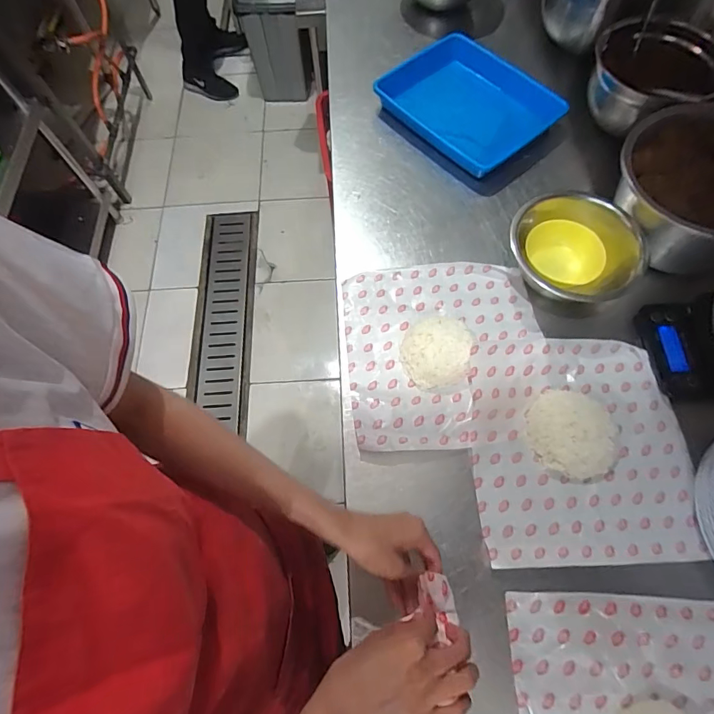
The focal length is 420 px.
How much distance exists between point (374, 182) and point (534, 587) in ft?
1.954

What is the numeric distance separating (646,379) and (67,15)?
2.264m

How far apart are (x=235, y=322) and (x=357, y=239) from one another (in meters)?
1.013

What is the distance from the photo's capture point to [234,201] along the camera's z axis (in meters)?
1.757

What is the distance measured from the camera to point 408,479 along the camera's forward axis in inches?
19.74

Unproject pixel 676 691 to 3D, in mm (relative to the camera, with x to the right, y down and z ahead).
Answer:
(310, 325, 412)

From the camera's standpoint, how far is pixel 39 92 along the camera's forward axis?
130.3 cm

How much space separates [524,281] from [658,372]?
201 millimetres

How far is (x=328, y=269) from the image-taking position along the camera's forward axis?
1592 millimetres

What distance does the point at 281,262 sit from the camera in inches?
64.34

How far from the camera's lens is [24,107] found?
128.3cm

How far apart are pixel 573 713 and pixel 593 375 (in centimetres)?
36.0

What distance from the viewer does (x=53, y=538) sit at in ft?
0.583

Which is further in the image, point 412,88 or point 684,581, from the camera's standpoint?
point 412,88

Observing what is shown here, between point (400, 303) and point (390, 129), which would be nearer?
point (400, 303)

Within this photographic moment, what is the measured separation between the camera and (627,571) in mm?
451

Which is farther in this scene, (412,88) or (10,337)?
(412,88)

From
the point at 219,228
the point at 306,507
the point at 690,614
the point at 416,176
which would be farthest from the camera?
the point at 219,228

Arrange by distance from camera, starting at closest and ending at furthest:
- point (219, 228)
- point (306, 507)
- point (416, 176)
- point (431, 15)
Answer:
point (306, 507) → point (416, 176) → point (431, 15) → point (219, 228)

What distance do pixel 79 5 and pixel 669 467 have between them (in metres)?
2.237

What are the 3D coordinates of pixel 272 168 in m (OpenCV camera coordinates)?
(-0.362, -0.805, 1.810)

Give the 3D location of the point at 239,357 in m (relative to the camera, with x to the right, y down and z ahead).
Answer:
(-0.418, 0.001, 1.502)

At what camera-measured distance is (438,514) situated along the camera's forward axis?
0.486 m
